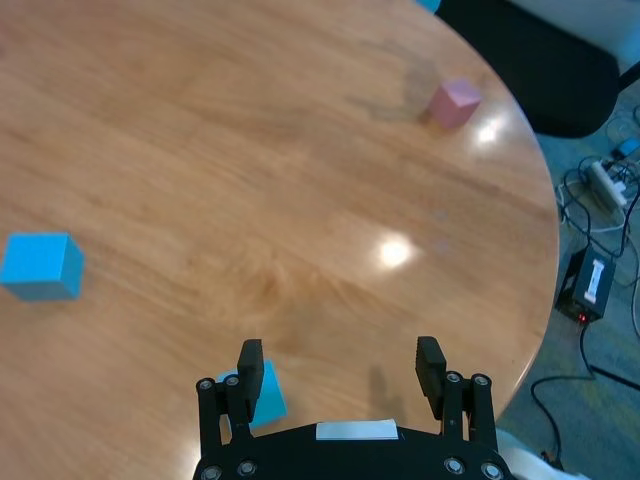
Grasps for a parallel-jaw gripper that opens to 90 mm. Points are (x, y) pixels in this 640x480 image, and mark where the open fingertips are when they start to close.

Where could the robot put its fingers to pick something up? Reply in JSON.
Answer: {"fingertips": [[425, 83], [476, 140]]}

